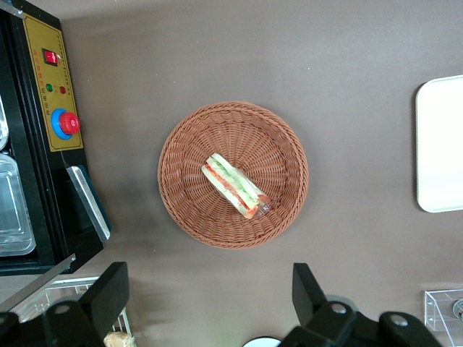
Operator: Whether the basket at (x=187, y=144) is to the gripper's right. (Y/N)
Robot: N.
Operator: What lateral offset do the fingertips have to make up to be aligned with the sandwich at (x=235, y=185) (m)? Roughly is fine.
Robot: 0.02 m to the right.
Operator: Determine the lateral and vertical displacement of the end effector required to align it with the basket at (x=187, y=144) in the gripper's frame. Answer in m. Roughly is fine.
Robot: 0.08 m to the left, 0.05 m up.
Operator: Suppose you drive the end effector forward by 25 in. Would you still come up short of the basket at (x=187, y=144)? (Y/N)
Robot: N.
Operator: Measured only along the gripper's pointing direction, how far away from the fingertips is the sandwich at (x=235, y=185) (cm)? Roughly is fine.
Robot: 34 cm.
